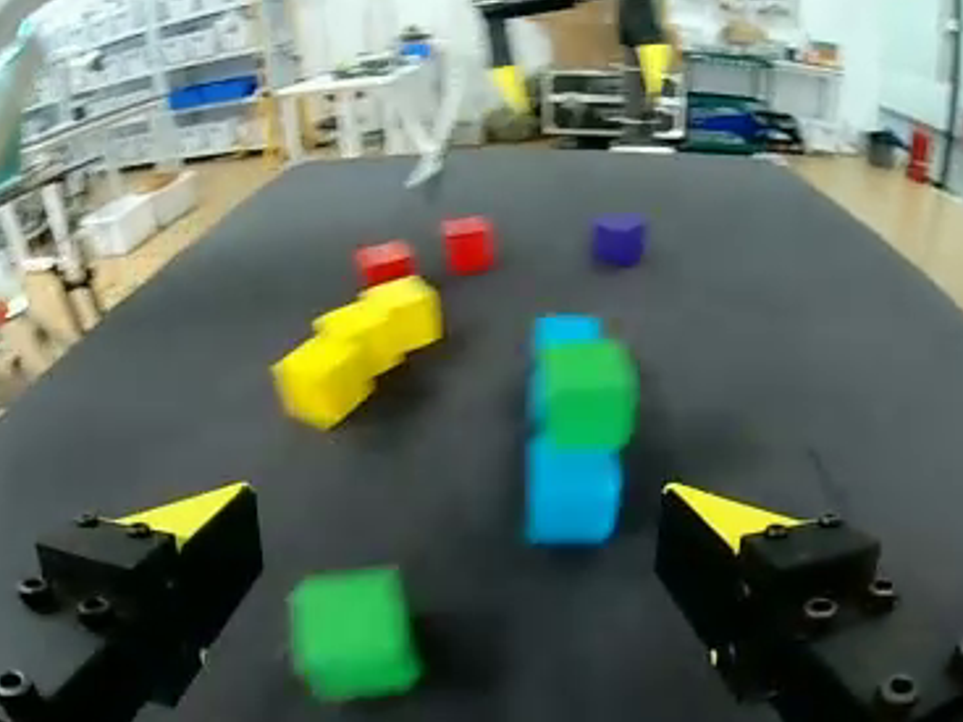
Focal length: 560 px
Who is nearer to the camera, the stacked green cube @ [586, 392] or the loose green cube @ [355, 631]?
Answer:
The loose green cube, by the look of it.
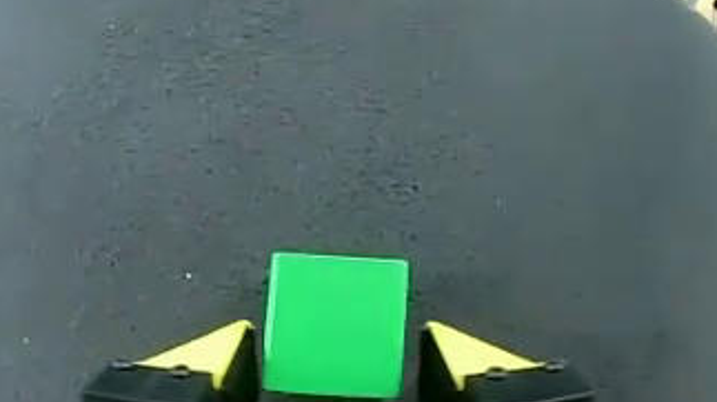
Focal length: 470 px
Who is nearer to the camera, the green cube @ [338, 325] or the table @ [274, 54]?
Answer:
The green cube, by the look of it.
